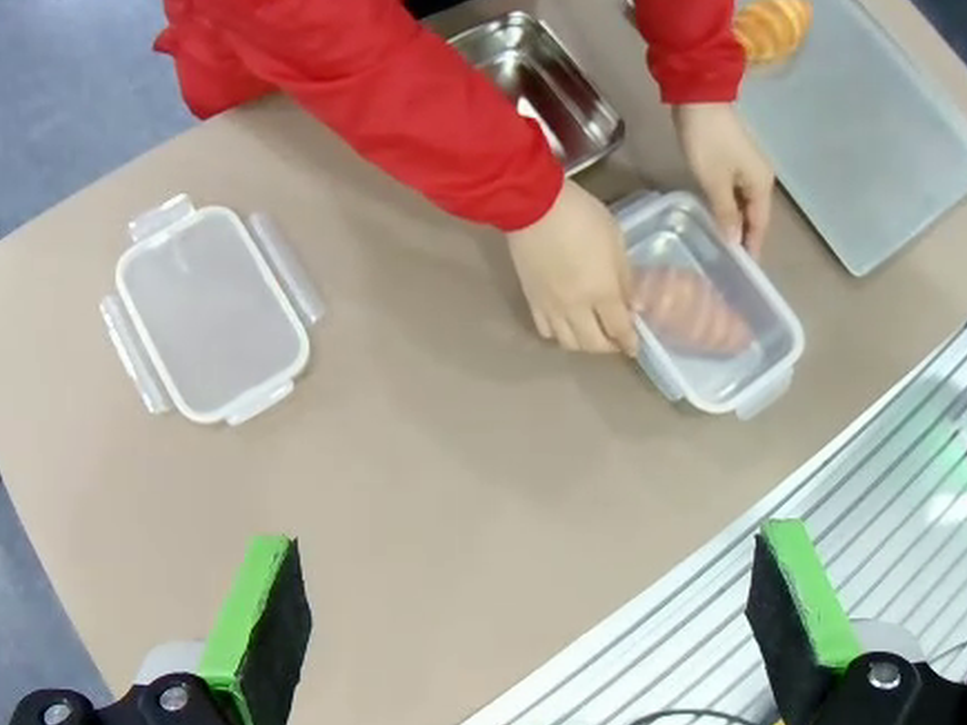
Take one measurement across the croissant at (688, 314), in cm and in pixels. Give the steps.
Real size: about 10.7 cm
Opposite edges: (648, 270), (724, 354)
Size in pixels = sqrt((724 - 648)^2 + (354 - 270)^2) = 113 px
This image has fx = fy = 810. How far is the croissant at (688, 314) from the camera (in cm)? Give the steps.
Depth = focal length * real size / size in pixels = 810 * 10.7 / 113 = 76.7 cm
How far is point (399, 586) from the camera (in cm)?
63.3
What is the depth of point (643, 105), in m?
0.825
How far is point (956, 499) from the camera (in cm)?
88.2
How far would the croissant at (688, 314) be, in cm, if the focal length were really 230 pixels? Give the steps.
Depth = focal length * real size / size in pixels = 230 * 10.7 / 113 = 21.8 cm
